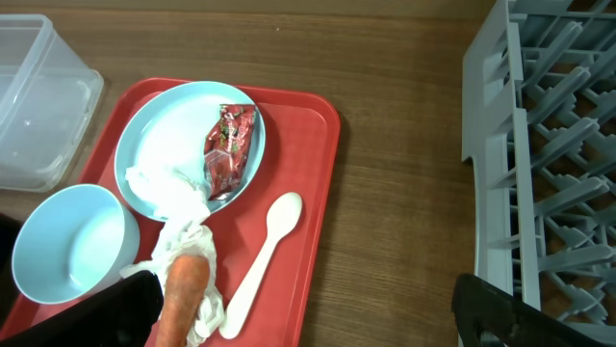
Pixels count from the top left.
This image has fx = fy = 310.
As seen in the picture, which way should the gripper move horizontally to close the gap between itself and the red wrapper?
Options: right | left
-> left
In image coordinates, is the red tray @ (300, 116) located right or left of the light blue plate @ (167, 129)?
Options: left | right
-> right
Does a forward translation of 200mm leave the gripper's fingertips short of the point level with the red tray @ (300, 116)?
Options: Yes | No
-> Yes
